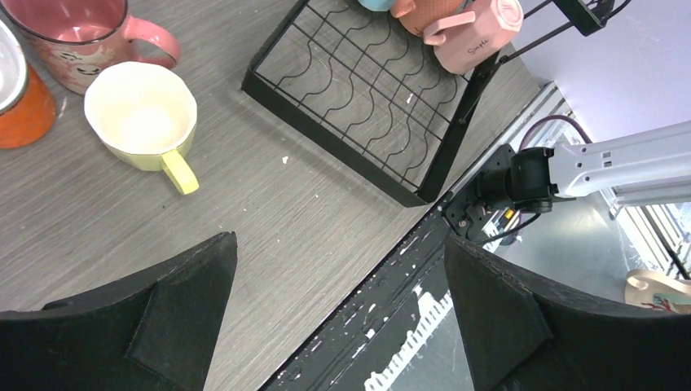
How far past the fingertips, in the pointing direction, is the pink ghost-printed ceramic mug @ (80,32) (centimetres)? Just the number.
29.0
How far past the fingertips, in the pointing direction, is the orange ceramic mug @ (32,122) (centimetres)? Just the number.
17.6
